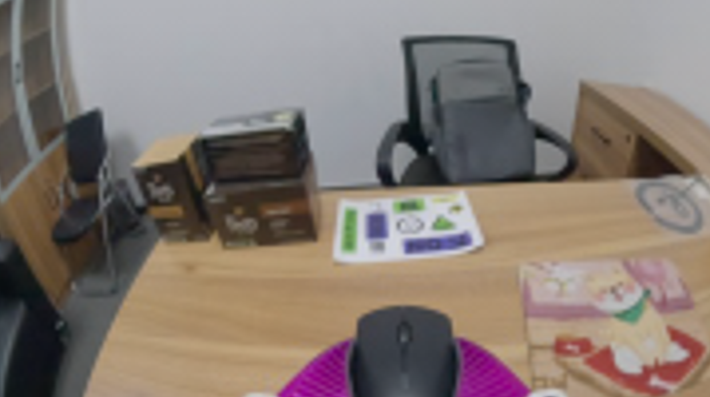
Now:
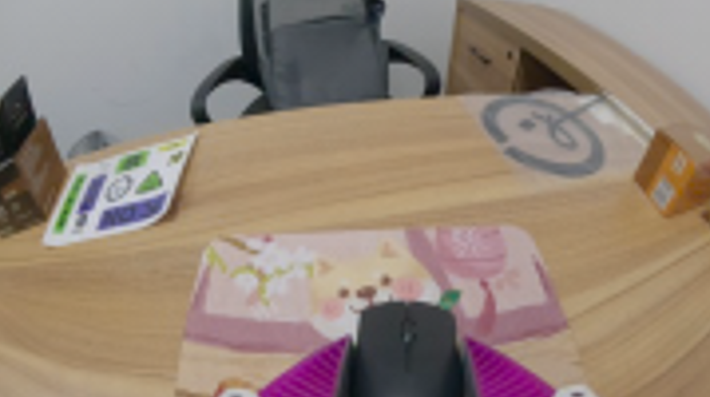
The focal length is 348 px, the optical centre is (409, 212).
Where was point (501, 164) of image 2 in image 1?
[653, 226]
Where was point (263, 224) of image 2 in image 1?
[547, 255]
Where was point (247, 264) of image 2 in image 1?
[549, 277]
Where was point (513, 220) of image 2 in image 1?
[665, 257]
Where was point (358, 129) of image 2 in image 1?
[574, 201]
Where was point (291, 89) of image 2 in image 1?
[460, 158]
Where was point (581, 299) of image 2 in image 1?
[698, 296]
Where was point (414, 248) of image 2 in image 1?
[626, 269]
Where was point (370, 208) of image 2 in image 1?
[599, 249]
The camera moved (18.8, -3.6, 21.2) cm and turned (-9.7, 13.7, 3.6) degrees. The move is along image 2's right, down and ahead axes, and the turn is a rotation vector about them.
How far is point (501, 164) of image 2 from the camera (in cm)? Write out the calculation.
In image 1: (653, 226)
Lens distortion: too large to triangulate
Depth by eye ≈ 33.2 cm
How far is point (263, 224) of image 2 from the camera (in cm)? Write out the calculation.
In image 1: (547, 255)
Lens distortion: too large to triangulate
Depth by eye ≈ 25.3 cm
